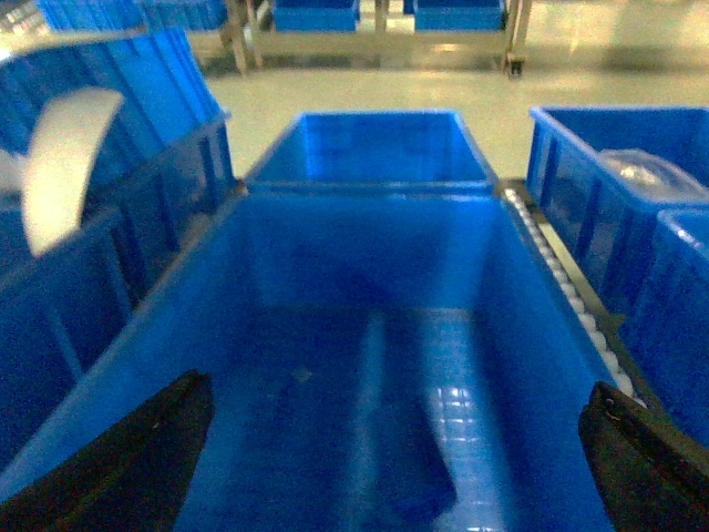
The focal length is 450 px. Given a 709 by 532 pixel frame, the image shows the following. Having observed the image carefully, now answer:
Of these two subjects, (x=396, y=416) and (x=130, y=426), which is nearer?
(x=130, y=426)

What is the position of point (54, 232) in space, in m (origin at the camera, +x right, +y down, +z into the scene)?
(-0.333, -0.050, 0.480)

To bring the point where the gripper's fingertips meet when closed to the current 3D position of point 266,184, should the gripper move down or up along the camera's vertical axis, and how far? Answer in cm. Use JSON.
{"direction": "up", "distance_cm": 13.9}

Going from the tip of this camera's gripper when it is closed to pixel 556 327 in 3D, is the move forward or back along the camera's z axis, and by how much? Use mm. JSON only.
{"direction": "forward", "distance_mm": 234}

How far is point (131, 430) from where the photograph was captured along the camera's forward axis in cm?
7.9

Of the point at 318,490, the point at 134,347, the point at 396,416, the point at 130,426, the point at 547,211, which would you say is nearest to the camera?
the point at 130,426

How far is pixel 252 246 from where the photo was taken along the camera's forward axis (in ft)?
1.805

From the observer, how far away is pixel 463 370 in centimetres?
49.2

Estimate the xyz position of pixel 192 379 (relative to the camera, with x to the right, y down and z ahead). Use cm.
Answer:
(-3.6, 2.1, 9.3)

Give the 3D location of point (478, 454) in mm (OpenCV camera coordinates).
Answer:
(104, 162, 407)

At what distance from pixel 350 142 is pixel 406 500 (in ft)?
2.327

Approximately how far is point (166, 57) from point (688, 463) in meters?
0.855

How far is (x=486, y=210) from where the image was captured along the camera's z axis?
0.517m

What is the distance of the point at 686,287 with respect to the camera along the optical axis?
1.399 ft

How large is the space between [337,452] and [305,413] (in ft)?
0.190

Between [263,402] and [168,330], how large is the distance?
154 millimetres

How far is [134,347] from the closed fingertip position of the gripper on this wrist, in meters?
0.271

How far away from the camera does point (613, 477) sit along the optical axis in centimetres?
8.7

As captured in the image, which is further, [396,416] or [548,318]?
[396,416]

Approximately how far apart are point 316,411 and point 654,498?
1.337 feet

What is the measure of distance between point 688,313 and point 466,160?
1.235ft

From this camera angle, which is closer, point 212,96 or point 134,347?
point 134,347

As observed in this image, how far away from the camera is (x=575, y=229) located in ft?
2.277

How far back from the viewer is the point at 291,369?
50.8cm

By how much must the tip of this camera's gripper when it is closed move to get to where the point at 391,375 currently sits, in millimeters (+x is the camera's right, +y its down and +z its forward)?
(22, 86, 397)

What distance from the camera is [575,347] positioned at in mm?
303

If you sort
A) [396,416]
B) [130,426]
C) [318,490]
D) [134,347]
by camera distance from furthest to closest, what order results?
1. [396,416]
2. [318,490]
3. [134,347]
4. [130,426]
